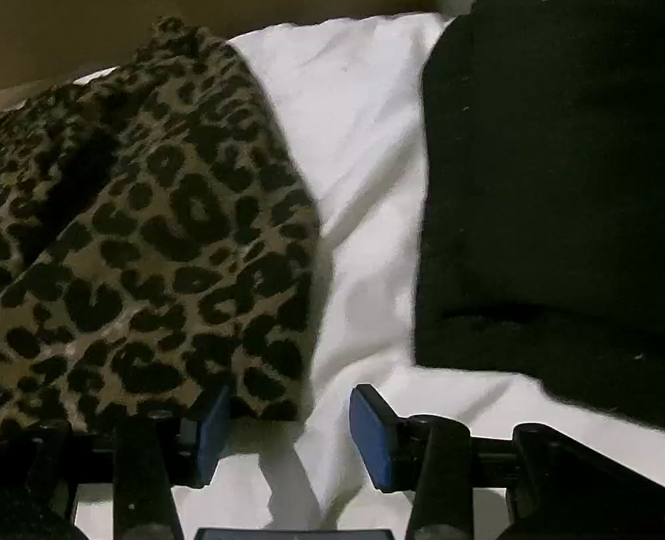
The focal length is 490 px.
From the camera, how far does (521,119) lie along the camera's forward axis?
0.677ft

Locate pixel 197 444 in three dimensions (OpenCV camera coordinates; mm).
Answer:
(-24, 32, 84)

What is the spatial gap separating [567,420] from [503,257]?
66 millimetres

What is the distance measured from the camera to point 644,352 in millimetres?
148

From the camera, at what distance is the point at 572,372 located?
159 millimetres

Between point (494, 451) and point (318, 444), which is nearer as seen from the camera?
point (494, 451)

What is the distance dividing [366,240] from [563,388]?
0.360ft

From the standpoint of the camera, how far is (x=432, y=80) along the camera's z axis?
9.93 inches

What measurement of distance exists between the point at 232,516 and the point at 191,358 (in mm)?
63

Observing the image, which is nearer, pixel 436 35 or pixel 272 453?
pixel 272 453

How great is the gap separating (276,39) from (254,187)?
18.6 cm

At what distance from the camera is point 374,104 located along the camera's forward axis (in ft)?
0.901

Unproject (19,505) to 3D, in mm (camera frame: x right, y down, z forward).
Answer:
(-43, 33, 53)

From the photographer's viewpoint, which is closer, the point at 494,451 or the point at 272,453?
the point at 494,451

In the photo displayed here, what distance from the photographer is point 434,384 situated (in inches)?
7.19

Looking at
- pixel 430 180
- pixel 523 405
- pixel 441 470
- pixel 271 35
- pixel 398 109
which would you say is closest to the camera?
pixel 441 470

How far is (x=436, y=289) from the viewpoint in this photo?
19.5 centimetres

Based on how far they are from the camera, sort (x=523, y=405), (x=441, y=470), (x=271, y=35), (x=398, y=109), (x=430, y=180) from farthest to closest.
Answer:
(x=271, y=35)
(x=398, y=109)
(x=430, y=180)
(x=523, y=405)
(x=441, y=470)

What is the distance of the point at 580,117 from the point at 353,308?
13.1cm

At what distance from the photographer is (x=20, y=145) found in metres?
0.330

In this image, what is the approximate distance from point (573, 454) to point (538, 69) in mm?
201

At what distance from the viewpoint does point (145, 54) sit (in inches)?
14.46

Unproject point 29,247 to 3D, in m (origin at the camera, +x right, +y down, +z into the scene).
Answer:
(-0.181, -0.013, 0.260)
